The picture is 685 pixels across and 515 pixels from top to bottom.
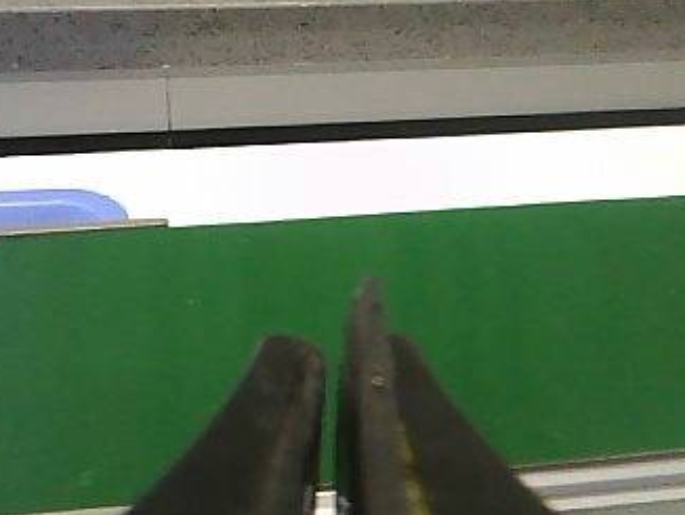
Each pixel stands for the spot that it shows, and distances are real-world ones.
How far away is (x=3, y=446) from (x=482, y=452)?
11.55 inches

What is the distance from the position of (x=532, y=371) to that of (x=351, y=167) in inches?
10.30

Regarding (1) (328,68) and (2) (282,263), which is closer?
(2) (282,263)

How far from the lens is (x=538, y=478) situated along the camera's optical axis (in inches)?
13.72

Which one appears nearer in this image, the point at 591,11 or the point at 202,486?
the point at 202,486

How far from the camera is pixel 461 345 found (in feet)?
1.29

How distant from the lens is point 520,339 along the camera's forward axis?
0.40 metres

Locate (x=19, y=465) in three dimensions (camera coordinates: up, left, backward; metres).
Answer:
(-0.067, 0.105, -0.345)

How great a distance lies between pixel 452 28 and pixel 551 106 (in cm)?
9.1

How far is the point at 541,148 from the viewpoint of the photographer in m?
0.65

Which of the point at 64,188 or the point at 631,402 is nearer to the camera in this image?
the point at 631,402

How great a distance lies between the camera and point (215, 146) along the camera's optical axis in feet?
2.09

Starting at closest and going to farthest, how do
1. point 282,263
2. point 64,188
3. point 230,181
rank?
point 282,263 → point 64,188 → point 230,181

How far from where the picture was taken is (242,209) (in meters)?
0.58

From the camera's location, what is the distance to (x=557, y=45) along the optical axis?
2.030ft

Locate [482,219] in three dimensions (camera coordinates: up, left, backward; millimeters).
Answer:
(17, -63, -461)

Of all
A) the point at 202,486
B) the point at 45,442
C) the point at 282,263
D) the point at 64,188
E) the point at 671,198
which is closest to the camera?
the point at 202,486

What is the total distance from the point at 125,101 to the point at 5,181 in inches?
3.24

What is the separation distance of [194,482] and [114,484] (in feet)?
0.88

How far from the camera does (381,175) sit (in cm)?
61.3

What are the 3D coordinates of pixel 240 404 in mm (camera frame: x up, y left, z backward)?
(-14, 10, -100)

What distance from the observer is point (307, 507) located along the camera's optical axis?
0.10 metres

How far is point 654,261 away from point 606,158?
0.687 feet
